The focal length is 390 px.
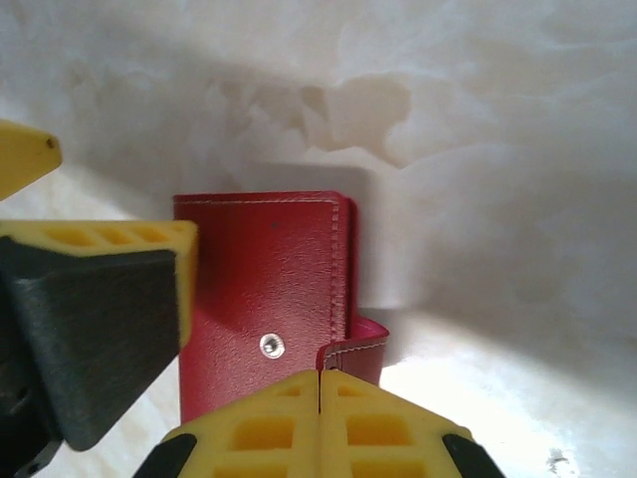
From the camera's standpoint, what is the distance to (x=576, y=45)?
104 mm

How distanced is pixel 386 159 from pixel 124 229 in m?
0.083

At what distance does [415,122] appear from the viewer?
12.4cm

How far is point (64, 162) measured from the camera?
7.90 inches

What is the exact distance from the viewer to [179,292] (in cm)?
10.9

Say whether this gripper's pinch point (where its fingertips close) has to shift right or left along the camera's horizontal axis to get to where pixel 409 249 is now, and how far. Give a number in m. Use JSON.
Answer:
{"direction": "right", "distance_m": 0.029}

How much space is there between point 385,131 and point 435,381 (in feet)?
0.276

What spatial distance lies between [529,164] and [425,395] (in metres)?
0.080

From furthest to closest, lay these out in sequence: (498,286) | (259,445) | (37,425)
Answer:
(498,286) → (37,425) → (259,445)

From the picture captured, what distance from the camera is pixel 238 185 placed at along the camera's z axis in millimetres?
155

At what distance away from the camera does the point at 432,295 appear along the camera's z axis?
0.127m

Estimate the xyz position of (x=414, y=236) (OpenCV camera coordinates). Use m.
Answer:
(0.031, -0.002, 0.128)

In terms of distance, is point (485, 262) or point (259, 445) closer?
point (259, 445)

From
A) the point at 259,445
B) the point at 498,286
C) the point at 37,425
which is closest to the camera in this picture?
the point at 259,445

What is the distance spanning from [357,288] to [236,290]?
0.140 ft

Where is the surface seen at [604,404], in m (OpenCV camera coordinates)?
(0.081, 0.046, 0.110)

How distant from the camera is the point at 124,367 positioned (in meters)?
0.101

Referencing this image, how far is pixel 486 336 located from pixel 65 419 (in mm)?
119

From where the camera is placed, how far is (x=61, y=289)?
7.6 centimetres

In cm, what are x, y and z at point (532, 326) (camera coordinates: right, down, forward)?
(6.4, 2.5, 11.5)

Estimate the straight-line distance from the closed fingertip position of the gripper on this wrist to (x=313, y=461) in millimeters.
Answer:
36

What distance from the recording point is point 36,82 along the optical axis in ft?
0.669

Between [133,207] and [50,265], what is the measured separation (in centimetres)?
11.2

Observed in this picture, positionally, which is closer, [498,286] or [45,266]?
[45,266]

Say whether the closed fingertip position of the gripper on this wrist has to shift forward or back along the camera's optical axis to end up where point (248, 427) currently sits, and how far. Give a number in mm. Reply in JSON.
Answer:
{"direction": "back", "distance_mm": 22}

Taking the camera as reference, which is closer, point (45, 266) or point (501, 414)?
point (45, 266)

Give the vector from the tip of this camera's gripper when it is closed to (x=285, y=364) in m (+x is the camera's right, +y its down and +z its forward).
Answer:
(-0.012, 0.006, 0.040)
